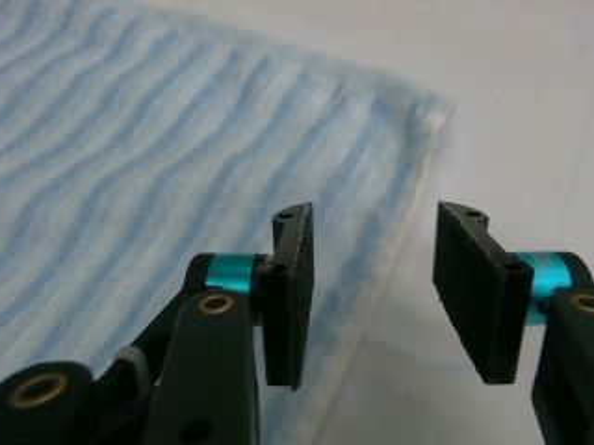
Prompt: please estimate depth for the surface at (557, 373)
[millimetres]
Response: Around 61 millimetres.

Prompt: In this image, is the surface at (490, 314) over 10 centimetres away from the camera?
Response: No.

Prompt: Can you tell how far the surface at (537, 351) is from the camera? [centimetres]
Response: Around 9.7 centimetres.

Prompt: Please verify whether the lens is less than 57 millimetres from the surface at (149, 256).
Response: No.

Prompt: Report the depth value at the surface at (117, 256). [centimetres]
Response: Around 14.5 centimetres.

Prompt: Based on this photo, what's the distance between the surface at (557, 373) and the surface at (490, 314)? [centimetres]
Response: Around 1.4 centimetres.

